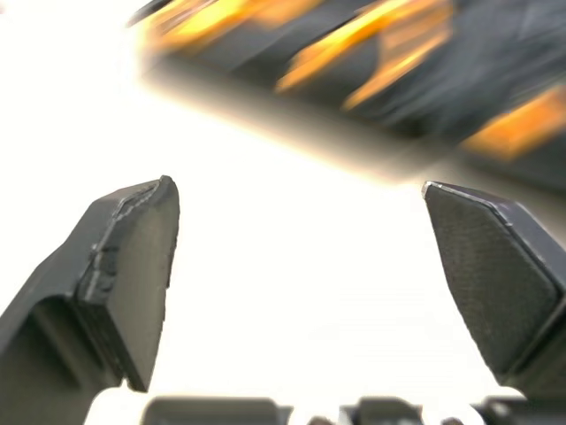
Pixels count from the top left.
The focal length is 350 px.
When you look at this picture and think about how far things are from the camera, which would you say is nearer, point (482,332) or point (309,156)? Should be point (482,332).
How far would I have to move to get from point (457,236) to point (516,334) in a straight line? Roughly 2.6 cm.
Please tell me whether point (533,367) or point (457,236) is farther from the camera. Point (457,236) is the farther one.
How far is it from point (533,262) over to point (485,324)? Somewhere around 2.0 cm.
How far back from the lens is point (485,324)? Looks like 7.3 cm.
